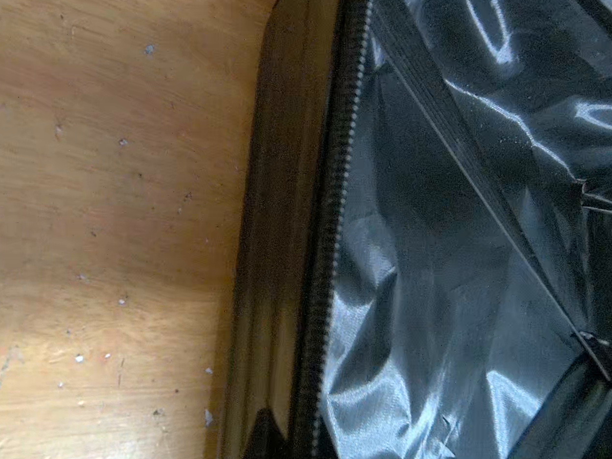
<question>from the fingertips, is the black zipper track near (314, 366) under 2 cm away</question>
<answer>No</answer>
